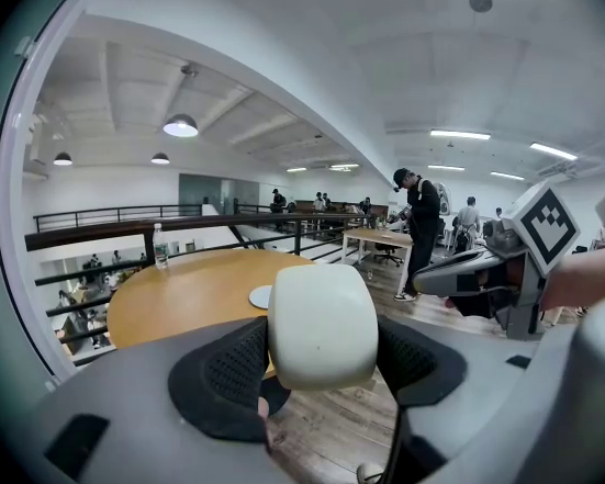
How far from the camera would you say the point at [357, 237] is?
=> 2.2 metres
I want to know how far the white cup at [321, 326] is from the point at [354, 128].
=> 3.1 metres
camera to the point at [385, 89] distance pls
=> 2.3 metres
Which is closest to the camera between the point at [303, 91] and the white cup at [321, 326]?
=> the white cup at [321, 326]
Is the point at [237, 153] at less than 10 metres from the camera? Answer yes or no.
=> yes
